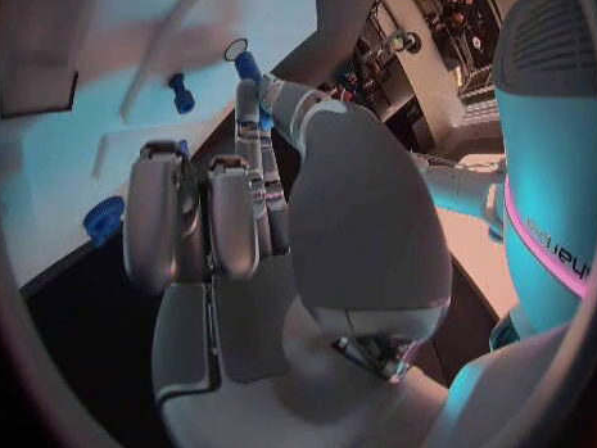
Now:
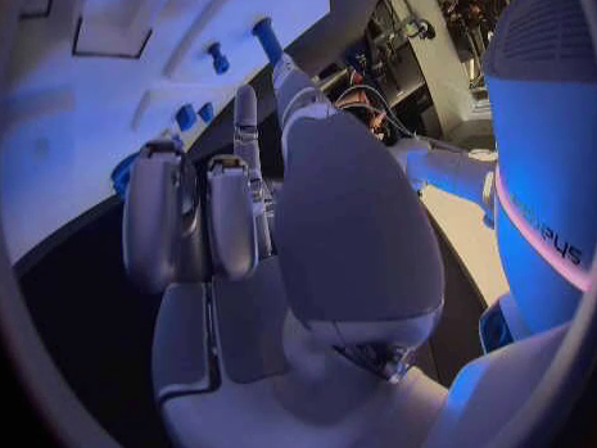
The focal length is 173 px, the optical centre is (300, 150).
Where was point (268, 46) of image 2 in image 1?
[247, 72]
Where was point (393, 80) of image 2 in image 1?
[383, 96]
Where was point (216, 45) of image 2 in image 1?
[178, 77]
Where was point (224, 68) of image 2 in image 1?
[188, 106]
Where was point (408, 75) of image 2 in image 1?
[398, 89]
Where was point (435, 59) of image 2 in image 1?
[423, 70]
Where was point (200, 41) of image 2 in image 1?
[158, 73]
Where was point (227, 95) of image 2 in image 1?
[206, 129]
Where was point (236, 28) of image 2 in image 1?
[203, 54]
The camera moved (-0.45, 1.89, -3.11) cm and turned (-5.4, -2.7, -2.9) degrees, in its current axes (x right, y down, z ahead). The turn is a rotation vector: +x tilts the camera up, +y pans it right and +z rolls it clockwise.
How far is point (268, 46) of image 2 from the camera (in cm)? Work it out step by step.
In image 1: (247, 72)
Lens distortion: too large to triangulate
Estimated depth ~ 14.9 cm
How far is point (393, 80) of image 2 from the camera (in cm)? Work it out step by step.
In image 1: (383, 96)
Lens distortion: too large to triangulate
Estimated depth ~ 138.6 cm
